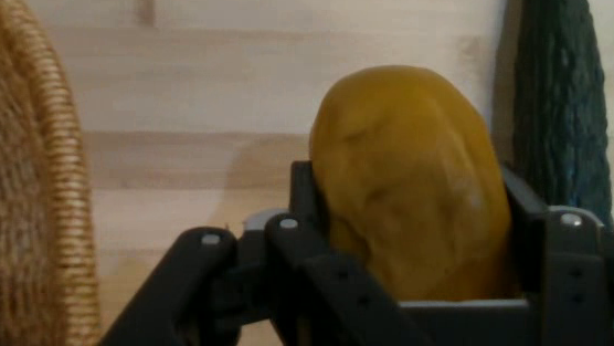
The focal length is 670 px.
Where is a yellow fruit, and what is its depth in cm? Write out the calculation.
Position in the image: (408, 175)
Edge pixels: (327, 207), (499, 169)
Size in pixels = √((499 − 327)² + (207 − 169)²) = 176 px
Real size ≈ 4.1 cm
Depth = focal length × real size / size in pixels = 670 × 4.1 / 176 = 15.6 cm
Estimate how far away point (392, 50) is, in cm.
29.5
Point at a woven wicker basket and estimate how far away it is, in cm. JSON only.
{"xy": [10, 265], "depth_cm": 24.3}
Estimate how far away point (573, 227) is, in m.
0.14
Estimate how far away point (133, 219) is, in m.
0.26
